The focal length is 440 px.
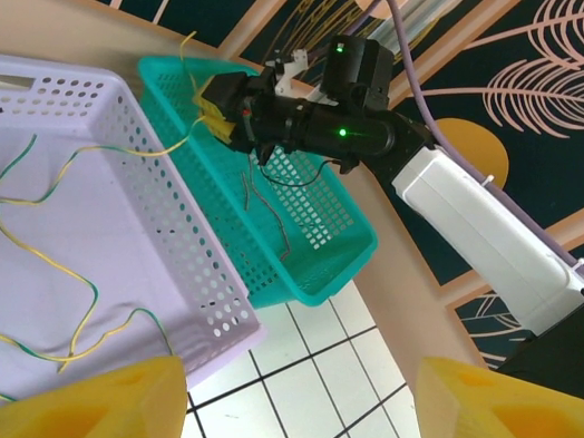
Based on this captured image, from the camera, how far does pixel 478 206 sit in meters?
0.367

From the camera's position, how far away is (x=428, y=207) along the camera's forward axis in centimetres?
39.3

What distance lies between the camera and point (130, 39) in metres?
0.557

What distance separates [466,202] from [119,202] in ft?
1.211

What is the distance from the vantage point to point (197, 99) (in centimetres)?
50.3

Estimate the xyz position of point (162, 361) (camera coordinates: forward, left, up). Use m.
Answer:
(0.087, 0.026, -0.028)

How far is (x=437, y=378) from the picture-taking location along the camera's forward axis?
0.263 feet

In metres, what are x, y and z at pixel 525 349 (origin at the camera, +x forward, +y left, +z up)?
(0.328, -0.175, -0.098)

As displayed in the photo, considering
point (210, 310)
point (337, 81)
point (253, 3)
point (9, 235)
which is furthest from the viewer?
point (253, 3)

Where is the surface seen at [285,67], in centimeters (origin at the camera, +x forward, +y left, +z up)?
(51.8, 0.7, 17.9)

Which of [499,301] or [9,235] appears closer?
[9,235]

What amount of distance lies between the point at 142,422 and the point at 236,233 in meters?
0.402

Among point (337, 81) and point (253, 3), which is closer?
point (337, 81)

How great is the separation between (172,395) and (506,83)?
729mm

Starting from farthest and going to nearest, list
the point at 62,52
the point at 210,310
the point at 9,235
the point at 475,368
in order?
the point at 62,52
the point at 210,310
the point at 9,235
the point at 475,368

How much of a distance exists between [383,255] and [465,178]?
16.97 inches

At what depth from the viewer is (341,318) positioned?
685mm

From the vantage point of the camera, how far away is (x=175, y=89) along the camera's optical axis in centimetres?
58.2

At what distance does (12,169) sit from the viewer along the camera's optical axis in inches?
16.98

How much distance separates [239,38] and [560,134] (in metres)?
0.488

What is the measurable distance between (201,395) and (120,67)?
0.430 meters

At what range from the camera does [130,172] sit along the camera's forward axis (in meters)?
0.507

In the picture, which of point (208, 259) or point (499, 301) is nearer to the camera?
point (208, 259)
